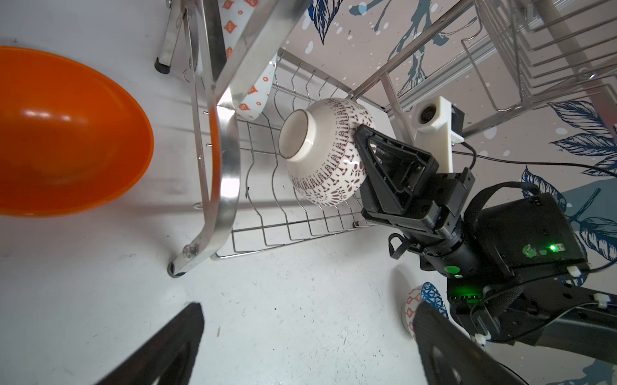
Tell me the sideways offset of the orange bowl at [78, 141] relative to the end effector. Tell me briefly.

About 19 cm to the left.

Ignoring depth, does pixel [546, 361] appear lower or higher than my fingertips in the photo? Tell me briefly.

Pixel [546, 361] is lower in the photo.

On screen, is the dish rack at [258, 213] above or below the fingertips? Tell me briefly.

In the photo, the dish rack at [258, 213] is above the fingertips.

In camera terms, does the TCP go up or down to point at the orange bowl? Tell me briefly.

Up, in the camera frame.

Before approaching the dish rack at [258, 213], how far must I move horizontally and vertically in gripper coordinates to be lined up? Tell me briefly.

Go 6 cm to the left and 7 cm down.

